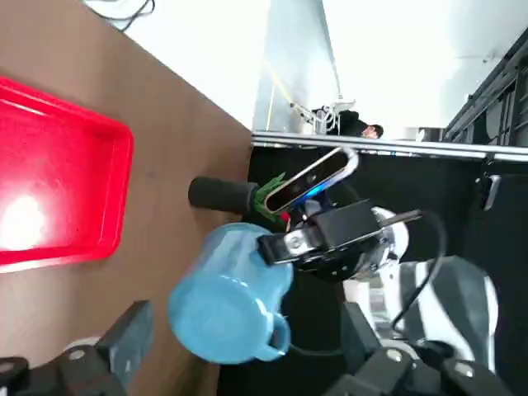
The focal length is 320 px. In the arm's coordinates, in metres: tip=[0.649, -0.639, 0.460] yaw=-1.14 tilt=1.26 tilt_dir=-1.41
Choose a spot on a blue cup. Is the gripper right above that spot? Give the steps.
Blue cup: at (226, 319)
Going straight down, the gripper lands: left of the image
Gap right in the image ≈ 0.078 m
Gap up in the image ≈ -0.091 m
Image right, in the arm's axes = (cos(yaw), sin(yaw)) = (cos(-1.14), sin(-1.14)) = (0.418, -0.909)
Image up, in the arm's axes = (-sin(yaw), cos(yaw)) = (0.909, 0.418)
Move = gap right × image right + gap up × image up = 0.078 × (0.418, -0.909) + (-0.091) × (0.909, 0.418) = (-0.050, -0.109) m
Goal = tip + move = (0.649, -0.639) + (-0.050, -0.109) = (0.599, -0.748) m
Length of the move = √((-0.050)² + (-0.109)²) = 0.120 m
Lined up (within 0.02 m)? 0.120 ≥ 0.02, so no
